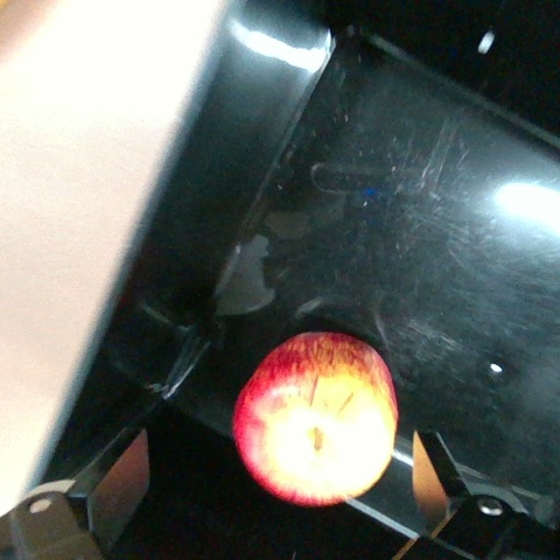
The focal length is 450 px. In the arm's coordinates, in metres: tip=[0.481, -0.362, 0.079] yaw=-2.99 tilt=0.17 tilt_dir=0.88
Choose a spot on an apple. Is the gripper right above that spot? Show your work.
Apple: at (314, 414)
Where the gripper would land: (290, 427)
Error right in the picture ≈ 0.009 m
Error up in the picture ≈ 0.007 m
Picture right, in the arm's axes = (cos(yaw), sin(yaw)) = (cos(-2.99), sin(-2.99)) = (-0.989, -0.151)
Picture up, in the arm's axes = (-sin(yaw), cos(yaw)) = (0.151, -0.989)
Move = error right · picture right + error up · picture up = 0.009 · (-0.989, -0.151) + 0.007 · (0.151, -0.989) = (-0.008, -0.008) m
Goal = tip + move = (0.481, -0.362) + (-0.008, -0.008) = (0.473, -0.370) m
Distance to move = √((-0.008)² + (-0.008)²) = 0.011 m
Lined up (within 0.02 m)? 0.011 < 0.02, so yes
